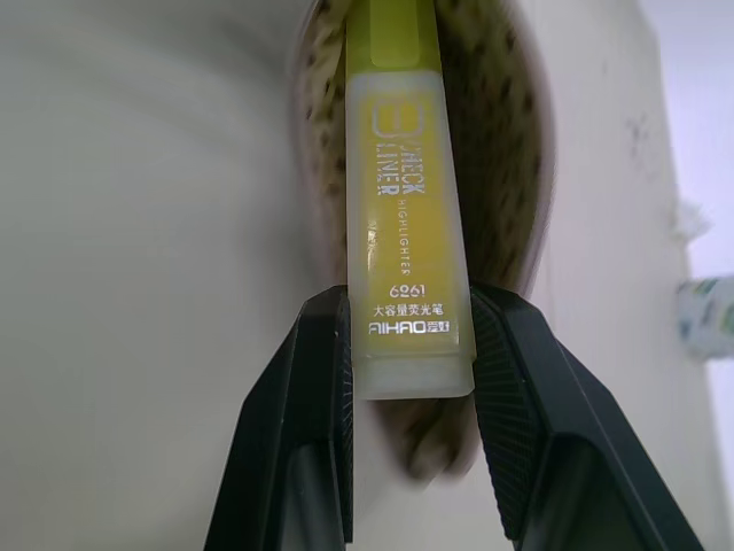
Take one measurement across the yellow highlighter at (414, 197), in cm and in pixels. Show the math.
Real size ≈ 2.4 cm
Edge pixels: (348, 201), (456, 195)
Apparent size = √((456 − 348)² + (201 − 195)²) = 108 px
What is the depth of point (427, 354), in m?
0.085
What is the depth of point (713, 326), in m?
0.496
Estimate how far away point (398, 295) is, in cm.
8.9
